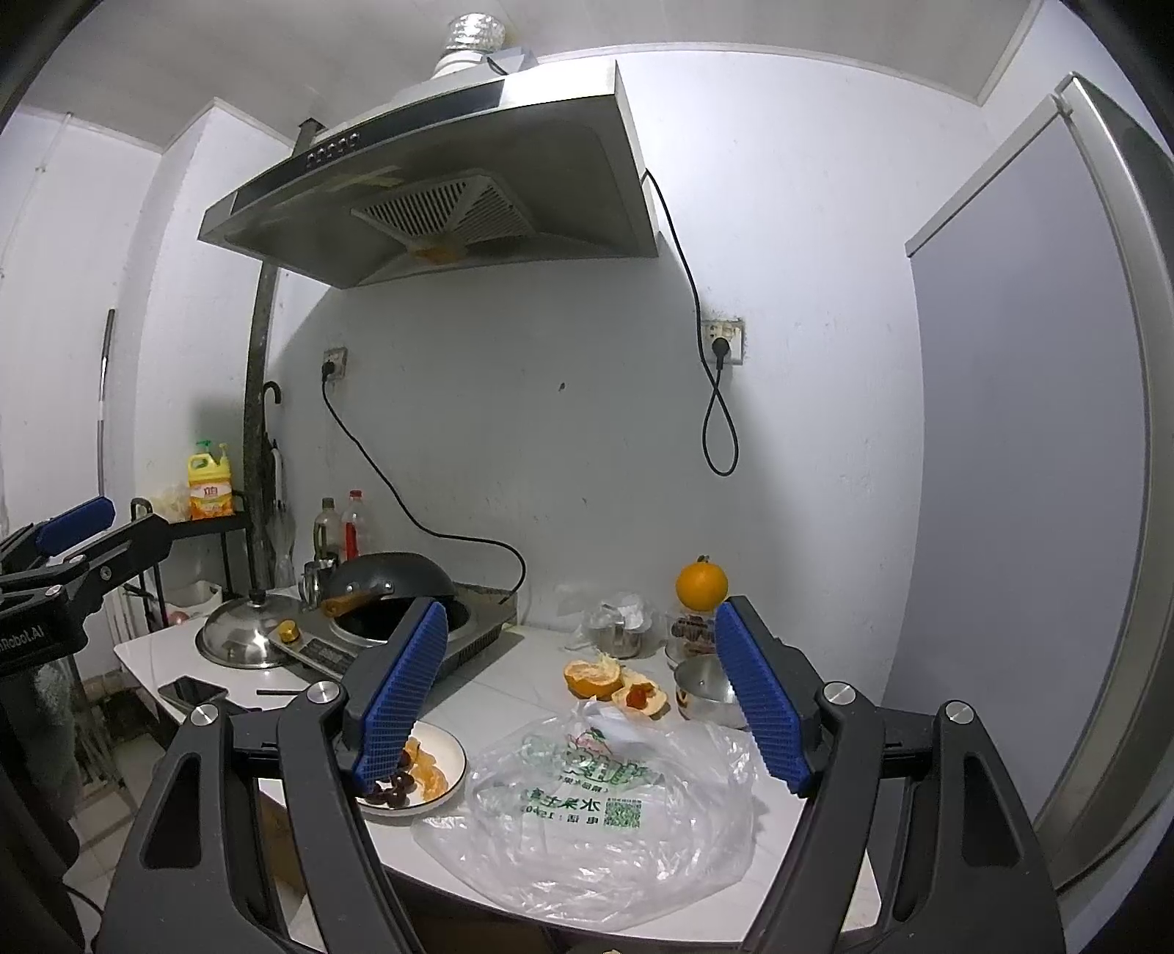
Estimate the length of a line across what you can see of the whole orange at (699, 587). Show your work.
Actual size ~ 9.3 cm
Edges: (683, 605), (719, 566)
Size in pixels = sqrt((719 - 683)**2 + (605 - 566)**2) = 53 px
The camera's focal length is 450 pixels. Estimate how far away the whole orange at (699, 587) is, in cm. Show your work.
Distance from the camera = focal length * actual size / size in pixels = 450 * 9.3 / 53 = 79.0 cm
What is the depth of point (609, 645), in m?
0.846
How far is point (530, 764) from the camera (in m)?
0.482
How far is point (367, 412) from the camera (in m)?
1.080
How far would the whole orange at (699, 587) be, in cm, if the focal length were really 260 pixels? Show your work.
Distance from the camera = focal length * actual size / size in pixels = 260 * 9.3 / 53 = 45.6 cm
